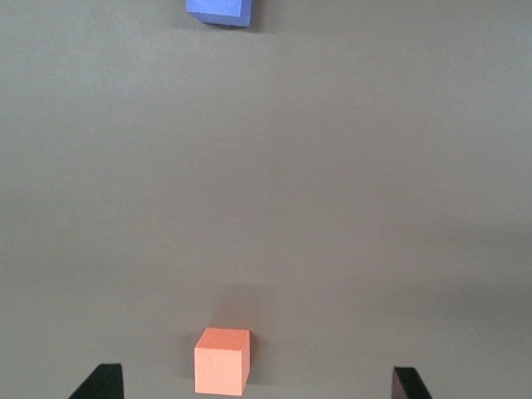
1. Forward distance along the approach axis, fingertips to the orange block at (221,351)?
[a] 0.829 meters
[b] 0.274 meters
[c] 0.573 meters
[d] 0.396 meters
[d]
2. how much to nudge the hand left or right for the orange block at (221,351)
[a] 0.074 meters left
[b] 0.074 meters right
[a]
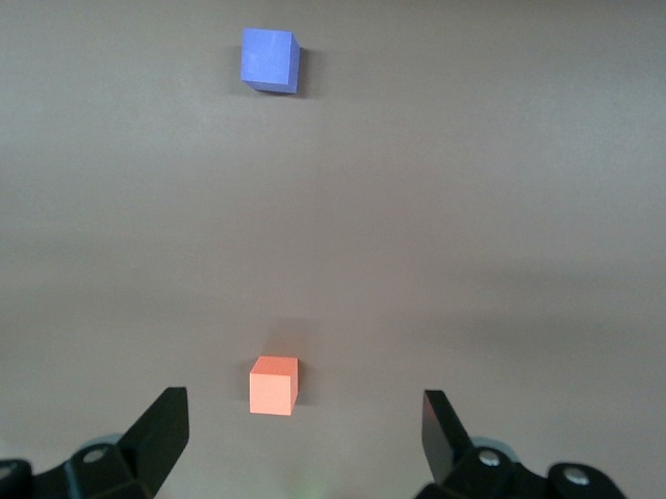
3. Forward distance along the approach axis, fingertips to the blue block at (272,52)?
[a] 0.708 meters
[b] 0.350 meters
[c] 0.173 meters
[b]
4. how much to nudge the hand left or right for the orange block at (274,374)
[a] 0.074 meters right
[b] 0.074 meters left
[b]
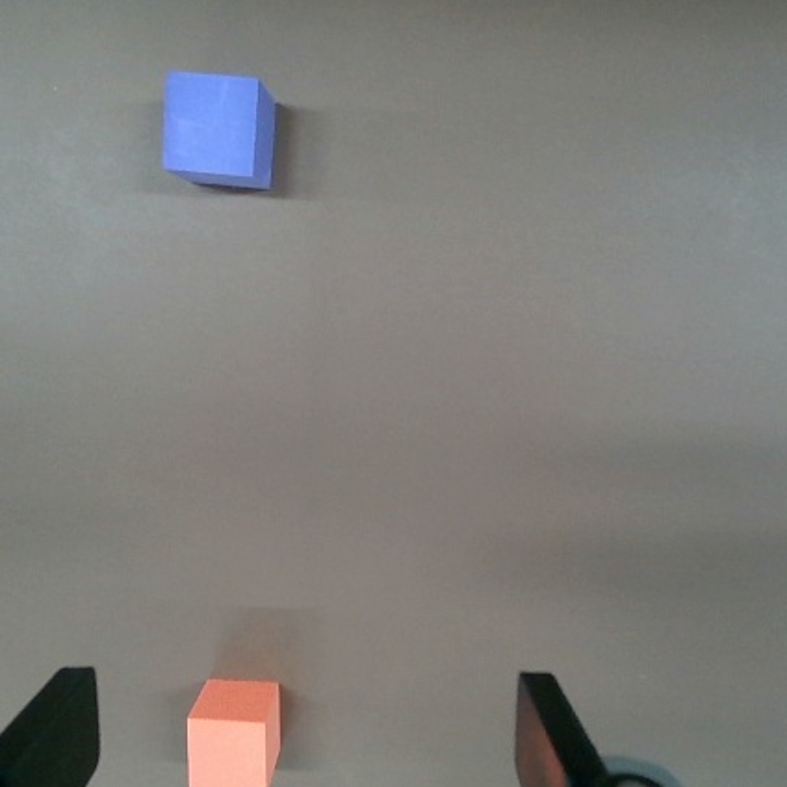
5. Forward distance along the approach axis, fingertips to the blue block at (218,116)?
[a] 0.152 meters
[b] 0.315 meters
[b]
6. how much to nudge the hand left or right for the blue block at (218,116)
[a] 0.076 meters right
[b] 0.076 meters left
[b]
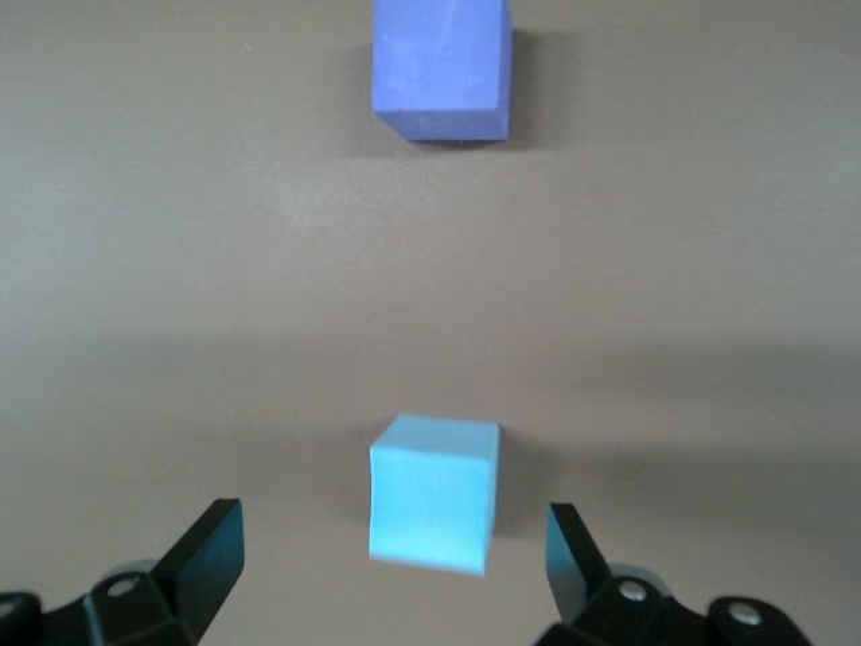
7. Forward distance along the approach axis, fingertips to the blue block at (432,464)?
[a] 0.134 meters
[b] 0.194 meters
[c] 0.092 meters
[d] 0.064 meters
[c]
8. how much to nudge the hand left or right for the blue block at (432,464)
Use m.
0.011 meters right
